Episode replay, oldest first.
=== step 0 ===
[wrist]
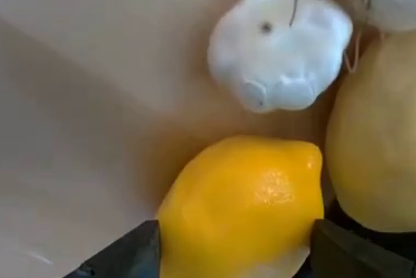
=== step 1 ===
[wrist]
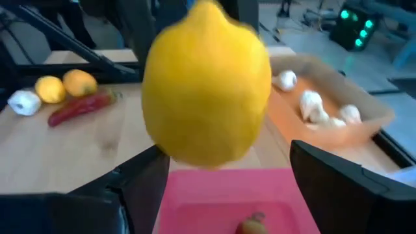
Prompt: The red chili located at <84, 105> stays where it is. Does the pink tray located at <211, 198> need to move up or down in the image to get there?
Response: Up.

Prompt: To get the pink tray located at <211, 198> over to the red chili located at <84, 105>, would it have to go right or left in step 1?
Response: Left.

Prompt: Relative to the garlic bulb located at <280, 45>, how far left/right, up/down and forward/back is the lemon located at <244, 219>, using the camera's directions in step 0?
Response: Left 0.8 centimetres / down 4.5 centimetres / forward 1.5 centimetres.

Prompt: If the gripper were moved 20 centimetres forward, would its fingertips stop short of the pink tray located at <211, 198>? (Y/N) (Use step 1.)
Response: N.

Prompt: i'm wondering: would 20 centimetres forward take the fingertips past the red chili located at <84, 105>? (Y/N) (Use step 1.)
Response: N.

